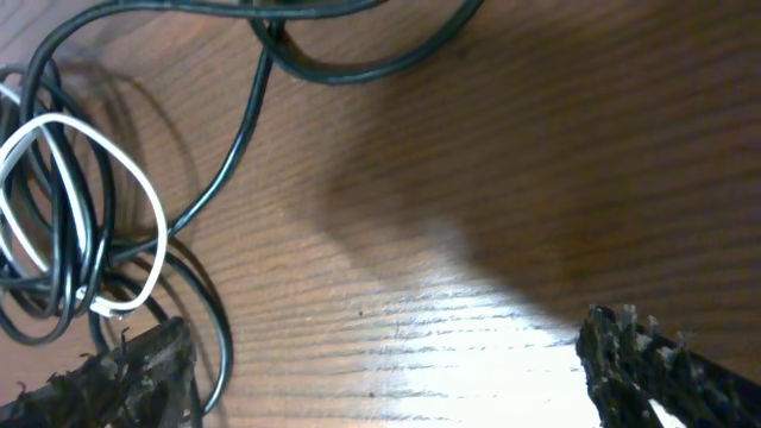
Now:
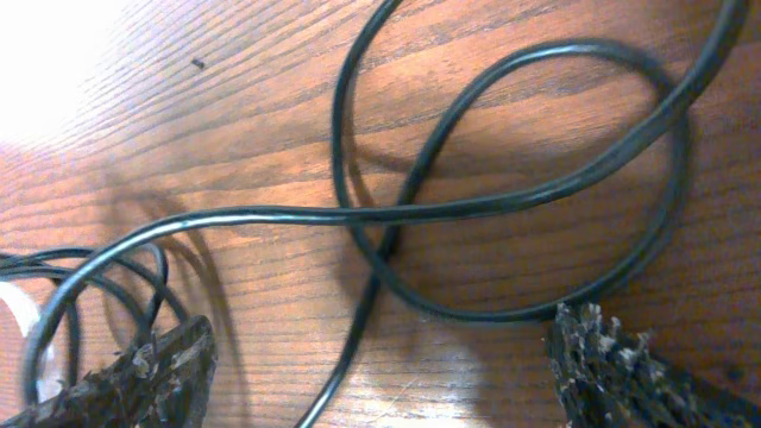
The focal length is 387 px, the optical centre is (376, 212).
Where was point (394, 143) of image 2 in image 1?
out of view
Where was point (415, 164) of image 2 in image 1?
out of view
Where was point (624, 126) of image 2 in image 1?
out of view
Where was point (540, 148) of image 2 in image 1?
out of view
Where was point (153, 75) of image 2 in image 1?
out of view
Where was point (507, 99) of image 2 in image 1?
out of view
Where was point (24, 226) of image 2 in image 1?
out of view
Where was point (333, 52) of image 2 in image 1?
out of view
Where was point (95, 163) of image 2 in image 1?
out of view
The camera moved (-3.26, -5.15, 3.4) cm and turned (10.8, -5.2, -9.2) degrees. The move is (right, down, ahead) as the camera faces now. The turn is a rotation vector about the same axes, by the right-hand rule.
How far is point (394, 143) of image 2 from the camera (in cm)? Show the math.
Match in image 1: out of view, so can't triangulate
Estimated depth ≈ 12.8 cm
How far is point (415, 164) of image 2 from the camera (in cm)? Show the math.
Match in image 1: out of view, so can't triangulate
Estimated depth ≈ 12.2 cm
